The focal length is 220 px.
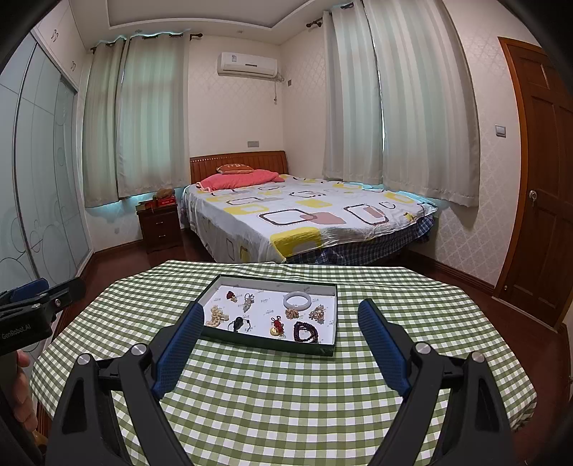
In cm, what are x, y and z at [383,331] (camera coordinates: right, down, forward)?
(4.6, 3.8, 8.5)

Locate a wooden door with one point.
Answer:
(548, 179)

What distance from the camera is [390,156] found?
62.36 inches

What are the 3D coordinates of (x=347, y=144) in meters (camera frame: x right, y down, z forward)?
(0.660, -0.986, 1.900)

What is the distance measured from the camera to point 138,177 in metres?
2.015

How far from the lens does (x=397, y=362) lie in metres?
0.069

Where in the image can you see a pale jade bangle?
(297, 299)

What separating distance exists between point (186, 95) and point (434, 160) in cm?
258.4

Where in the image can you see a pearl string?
[216,315]

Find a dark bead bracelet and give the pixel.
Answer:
[304, 331]

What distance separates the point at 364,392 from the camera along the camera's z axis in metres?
0.283

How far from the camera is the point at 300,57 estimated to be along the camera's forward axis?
2119 millimetres

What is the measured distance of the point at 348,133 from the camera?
72.67 inches

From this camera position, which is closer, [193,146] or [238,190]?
[238,190]

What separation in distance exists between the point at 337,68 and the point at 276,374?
8.347ft

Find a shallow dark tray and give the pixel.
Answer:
(265, 340)

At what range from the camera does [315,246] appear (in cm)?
85.3

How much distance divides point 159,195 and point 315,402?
2.394 meters

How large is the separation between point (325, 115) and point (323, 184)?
2.873ft

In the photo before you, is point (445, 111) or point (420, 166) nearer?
point (445, 111)

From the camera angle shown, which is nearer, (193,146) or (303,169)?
(193,146)

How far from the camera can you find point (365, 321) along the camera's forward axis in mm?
105
